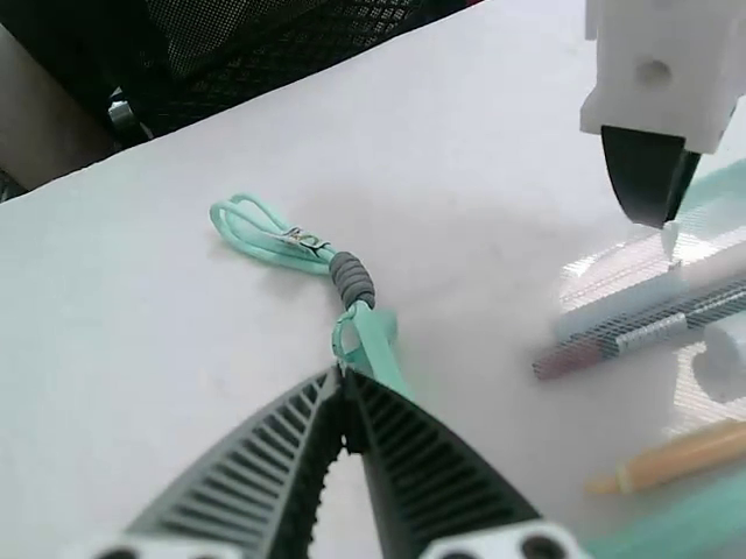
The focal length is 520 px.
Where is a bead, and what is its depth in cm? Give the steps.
Location: (351, 276)
Endpoints: (336, 287), (368, 273)
Apparent size = sqrt((368 - 336)**2 + (287 - 273)**2) = 35 px
Real size ~ 1.8 cm
Distance from the camera = focal length * real size / apparent size = 520 * 1.8 / 35 = 26.7 cm
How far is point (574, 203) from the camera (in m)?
0.282
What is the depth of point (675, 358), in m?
0.215
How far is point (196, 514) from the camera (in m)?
0.084
